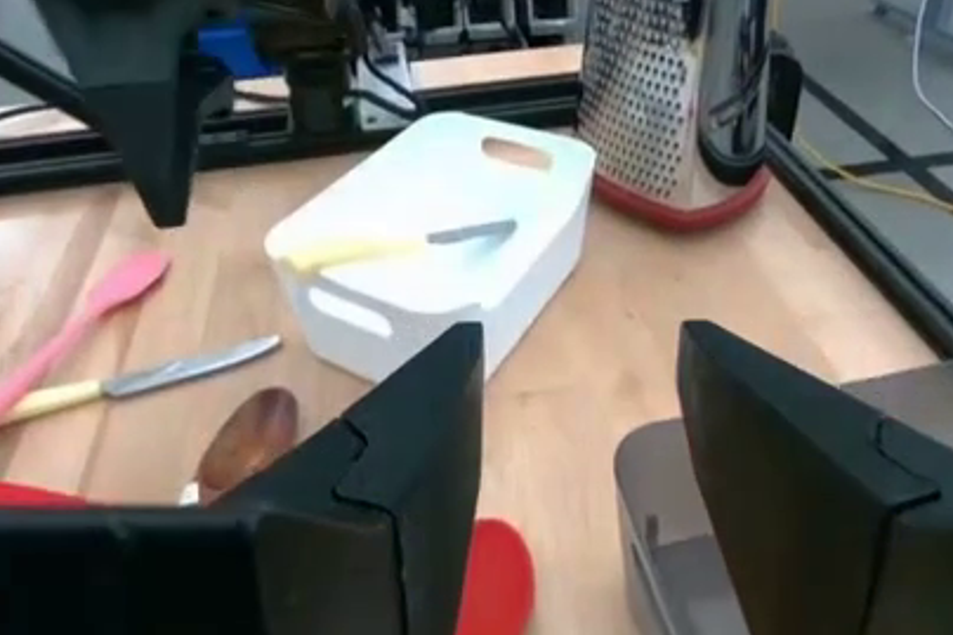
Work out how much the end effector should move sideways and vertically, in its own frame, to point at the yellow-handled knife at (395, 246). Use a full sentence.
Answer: The sideways and vertical offset from the gripper's axis to the yellow-handled knife at (395, 246) is 7.8 cm left and 12.4 cm down.
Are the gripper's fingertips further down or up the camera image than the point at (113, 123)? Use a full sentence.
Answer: The gripper's fingertips are further down in the camera image.
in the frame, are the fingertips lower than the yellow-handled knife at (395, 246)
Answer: Yes.
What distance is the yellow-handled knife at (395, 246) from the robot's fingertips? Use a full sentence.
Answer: The distance from the fingertips to the yellow-handled knife at (395, 246) is 37.1 cm.
